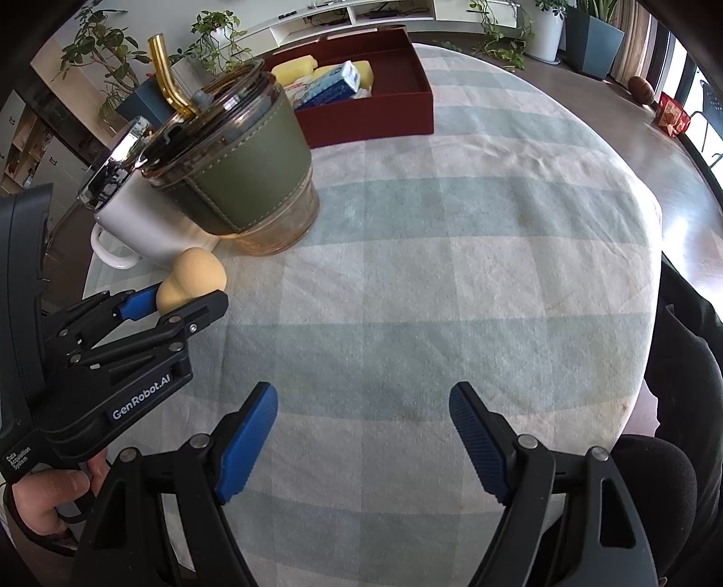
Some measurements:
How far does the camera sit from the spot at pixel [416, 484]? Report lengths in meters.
about 0.120 m

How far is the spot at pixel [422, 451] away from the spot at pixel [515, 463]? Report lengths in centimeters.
about 6.8 cm

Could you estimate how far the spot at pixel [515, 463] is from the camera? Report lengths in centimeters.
about 6.4 cm

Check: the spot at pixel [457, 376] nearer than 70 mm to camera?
no

